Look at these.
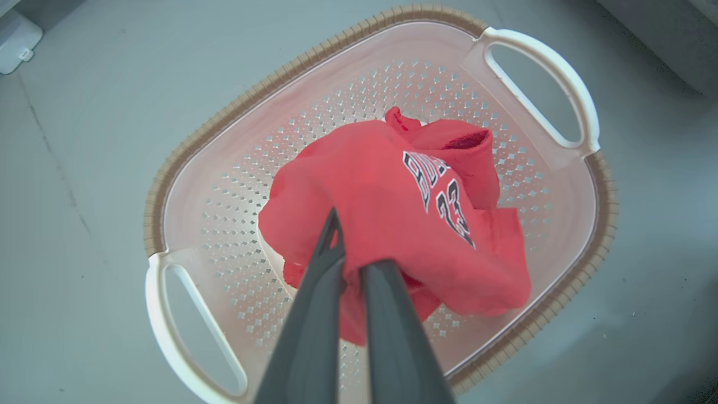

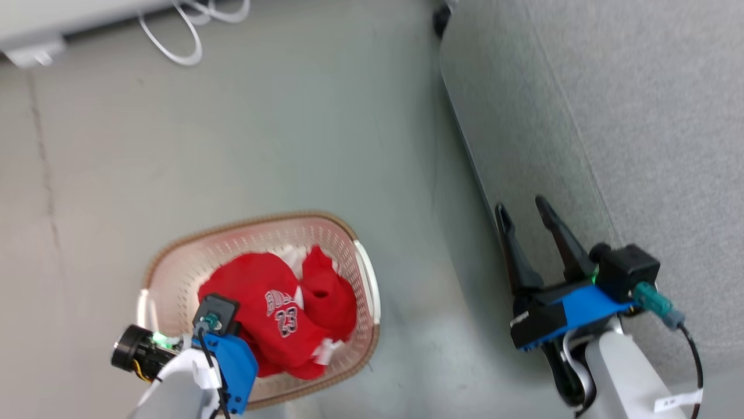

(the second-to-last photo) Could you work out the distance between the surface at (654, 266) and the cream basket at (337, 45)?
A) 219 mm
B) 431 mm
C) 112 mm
B)
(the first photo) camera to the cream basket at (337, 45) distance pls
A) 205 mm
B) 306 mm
A)
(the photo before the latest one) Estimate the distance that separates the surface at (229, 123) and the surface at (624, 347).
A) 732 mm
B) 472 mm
B)
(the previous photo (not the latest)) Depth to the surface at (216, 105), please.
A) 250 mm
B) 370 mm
B)
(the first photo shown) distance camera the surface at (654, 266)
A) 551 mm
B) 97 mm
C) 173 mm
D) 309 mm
D)
